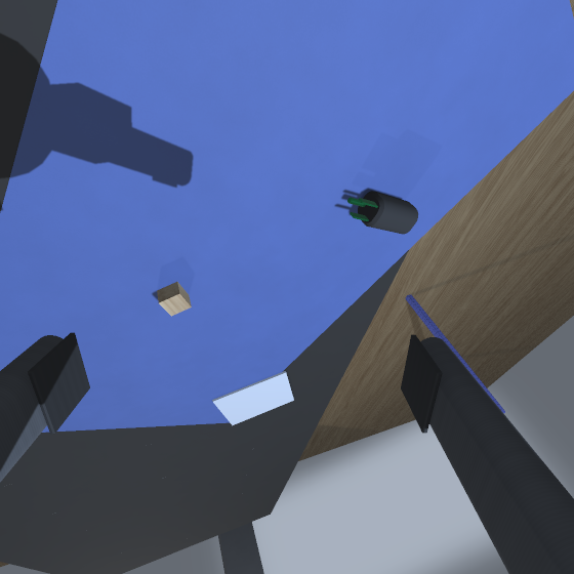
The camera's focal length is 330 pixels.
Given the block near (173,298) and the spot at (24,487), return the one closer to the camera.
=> The block near (173,298).
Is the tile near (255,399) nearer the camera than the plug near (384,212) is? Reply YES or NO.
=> NO.
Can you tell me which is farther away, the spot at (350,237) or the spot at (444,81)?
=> The spot at (350,237).
